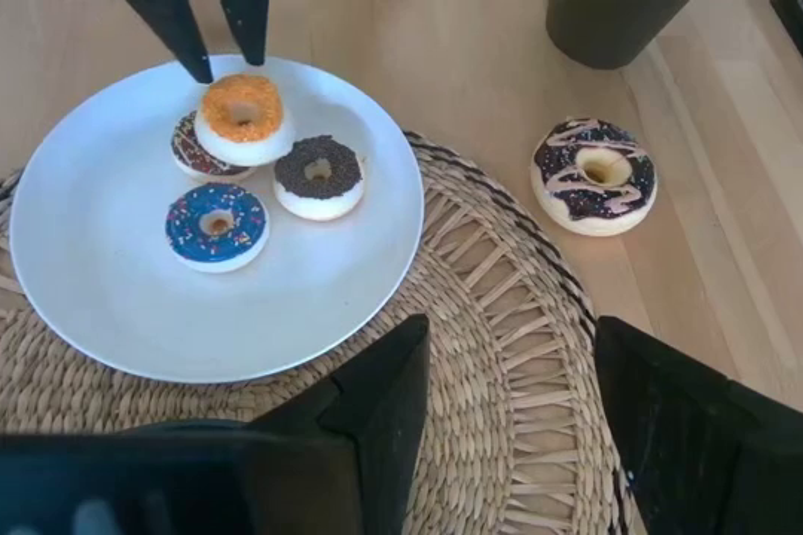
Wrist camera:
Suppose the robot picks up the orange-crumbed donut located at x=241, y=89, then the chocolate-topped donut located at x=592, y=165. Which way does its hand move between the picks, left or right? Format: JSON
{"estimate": "right"}
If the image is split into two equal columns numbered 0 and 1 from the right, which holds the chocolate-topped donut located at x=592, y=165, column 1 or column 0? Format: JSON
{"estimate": "column 0"}
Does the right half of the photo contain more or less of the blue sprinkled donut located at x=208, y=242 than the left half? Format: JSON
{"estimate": "less"}
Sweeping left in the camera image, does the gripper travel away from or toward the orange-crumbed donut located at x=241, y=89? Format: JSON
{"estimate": "toward"}
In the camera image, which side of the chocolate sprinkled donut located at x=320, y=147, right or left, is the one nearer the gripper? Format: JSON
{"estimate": "right"}
